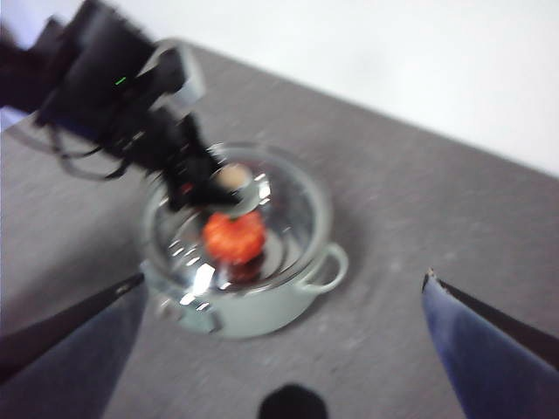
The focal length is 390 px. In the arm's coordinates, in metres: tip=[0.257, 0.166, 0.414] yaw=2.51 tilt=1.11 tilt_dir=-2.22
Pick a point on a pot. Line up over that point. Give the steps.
Pot: pixel (253, 319)
Going straight down, the gripper lands: below the picture
Offset right in the picture ≈ -0.020 m
Offset up in the picture ≈ 0.142 m
Picture right, in the arm's axes = (cos(yaw), sin(yaw)) = (cos(2.51), sin(2.51)) = (-0.807, 0.590)
Picture up, in the arm's axes = (-sin(yaw), cos(yaw)) = (-0.590, -0.807)
Move = offset right × picture right + offset up × picture up = -0.020 × (-0.807, 0.590) + 0.142 × (-0.590, -0.807) = (-0.068, -0.126) m
Goal = tip + move = (0.257, 0.166) + (-0.068, -0.126) = (0.189, 0.040) m
Length of the move = √((-0.068)² + (-0.126)²) = 0.143 m
Lined up before the move (within 0.02 m)? 0.143 ≥ 0.02, so no
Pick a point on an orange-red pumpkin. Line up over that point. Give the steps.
Orange-red pumpkin: pixel (234, 237)
Going straight down, the gripper lands: below the picture
Offset right in the picture ≈ -0.050 m
Offset up in the picture ≈ 0.238 m
Picture right, in the arm's axes = (cos(yaw), sin(yaw)) = (cos(2.51), sin(2.51)) = (-0.807, 0.590)
Picture up, in the arm's axes = (-sin(yaw), cos(yaw)) = (-0.590, -0.807)
Move = offset right × picture right + offset up × picture up = -0.050 × (-0.807, 0.590) + 0.238 × (-0.590, -0.807) = (-0.100, -0.222) m
Goal = tip + move = (0.257, 0.166) + (-0.100, -0.222) = (0.157, -0.056) m
Length of the move = √((-0.100)² + (-0.222)²) = 0.243 m
Lined up before the move (within 0.02 m)? 0.243 ≥ 0.02, so no
